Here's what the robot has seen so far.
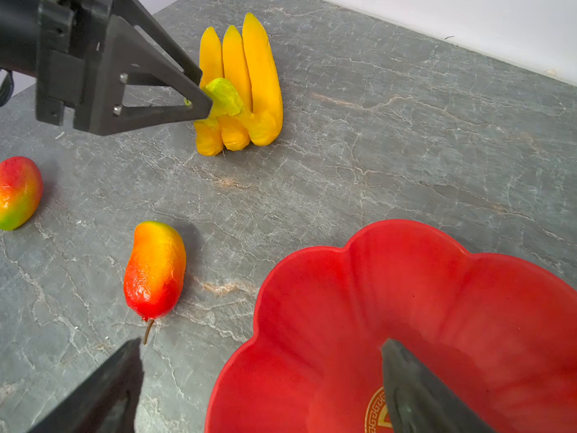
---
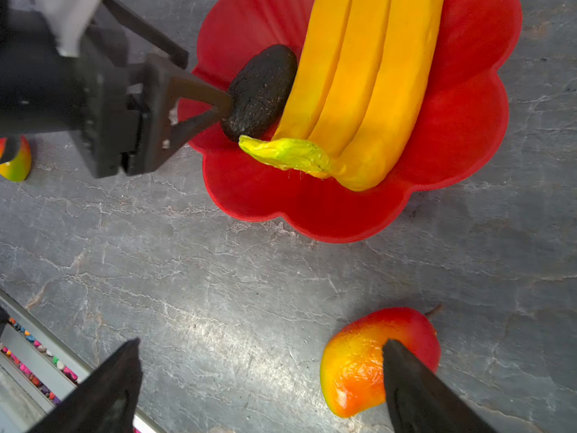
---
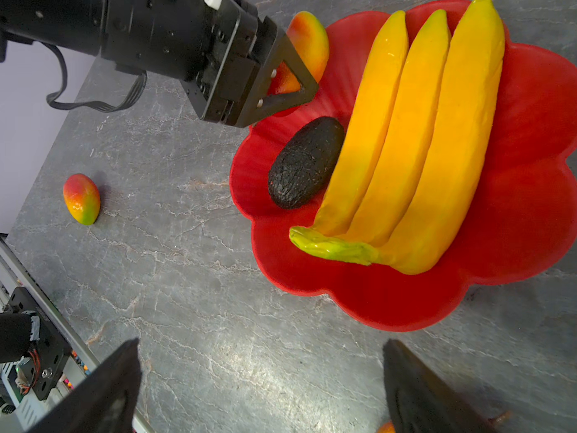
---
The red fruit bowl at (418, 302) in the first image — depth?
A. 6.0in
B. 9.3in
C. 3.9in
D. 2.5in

B.

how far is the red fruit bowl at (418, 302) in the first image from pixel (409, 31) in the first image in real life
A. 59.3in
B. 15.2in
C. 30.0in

B.

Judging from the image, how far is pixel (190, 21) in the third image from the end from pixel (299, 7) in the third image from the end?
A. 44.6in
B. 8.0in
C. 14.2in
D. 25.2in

B.

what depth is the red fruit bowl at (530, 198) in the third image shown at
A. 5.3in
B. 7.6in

B.

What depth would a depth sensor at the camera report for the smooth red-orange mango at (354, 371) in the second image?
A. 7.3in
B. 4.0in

A.

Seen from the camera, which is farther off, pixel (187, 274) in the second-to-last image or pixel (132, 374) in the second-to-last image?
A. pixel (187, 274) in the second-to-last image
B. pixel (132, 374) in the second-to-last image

A.

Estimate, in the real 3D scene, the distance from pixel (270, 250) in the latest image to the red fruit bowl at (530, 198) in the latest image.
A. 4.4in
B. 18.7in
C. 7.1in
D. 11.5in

C.

